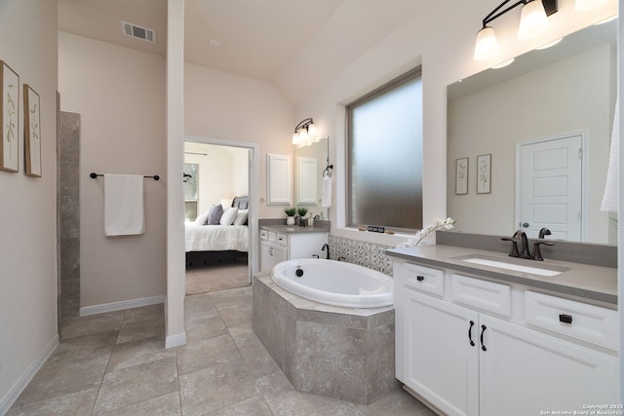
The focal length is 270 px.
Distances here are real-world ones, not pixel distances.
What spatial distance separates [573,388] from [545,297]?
12.2 inches

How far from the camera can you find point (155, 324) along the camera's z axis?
2.63 meters

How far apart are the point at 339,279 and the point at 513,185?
166 centimetres

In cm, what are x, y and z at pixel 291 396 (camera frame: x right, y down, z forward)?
(-13, 113, 163)

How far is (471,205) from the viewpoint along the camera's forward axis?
1.85 m

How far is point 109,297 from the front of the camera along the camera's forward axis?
2998 mm

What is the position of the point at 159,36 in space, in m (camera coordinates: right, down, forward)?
(-1.63, -1.84, 2.90)

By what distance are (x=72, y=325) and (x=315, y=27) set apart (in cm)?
384

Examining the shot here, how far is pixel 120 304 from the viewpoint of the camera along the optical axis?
3.04 m

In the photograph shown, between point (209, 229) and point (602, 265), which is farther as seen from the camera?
point (209, 229)

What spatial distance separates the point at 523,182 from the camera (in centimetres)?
157

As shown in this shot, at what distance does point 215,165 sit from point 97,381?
5.77 metres

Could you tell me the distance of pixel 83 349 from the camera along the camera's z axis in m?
2.16

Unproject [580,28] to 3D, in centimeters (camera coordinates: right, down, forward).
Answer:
(134, -89, 135)

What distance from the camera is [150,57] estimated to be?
10.6ft

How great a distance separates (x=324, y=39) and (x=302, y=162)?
1.59 meters

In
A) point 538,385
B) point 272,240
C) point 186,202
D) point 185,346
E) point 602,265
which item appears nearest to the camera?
point 538,385

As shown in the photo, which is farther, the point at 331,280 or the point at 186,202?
the point at 186,202

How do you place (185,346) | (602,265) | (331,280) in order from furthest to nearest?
(331,280), (185,346), (602,265)

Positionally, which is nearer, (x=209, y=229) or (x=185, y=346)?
(x=185, y=346)

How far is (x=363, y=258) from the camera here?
111 inches

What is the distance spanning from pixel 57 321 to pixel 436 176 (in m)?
3.29

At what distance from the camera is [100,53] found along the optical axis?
9.75 feet
